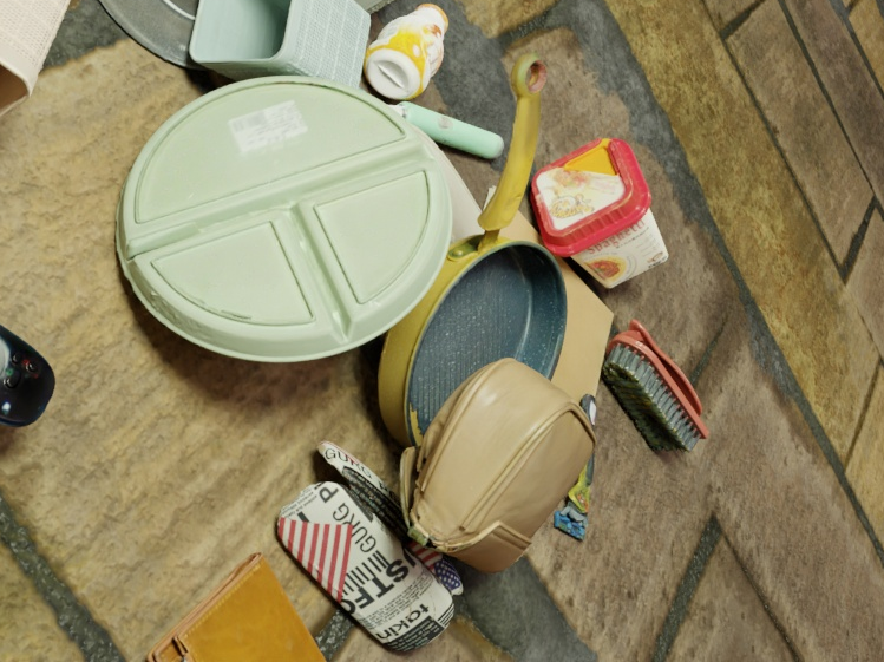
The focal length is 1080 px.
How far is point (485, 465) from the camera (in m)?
0.75
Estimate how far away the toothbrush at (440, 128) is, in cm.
99.9
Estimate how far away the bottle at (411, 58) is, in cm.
99.8
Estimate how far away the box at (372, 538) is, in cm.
80.0
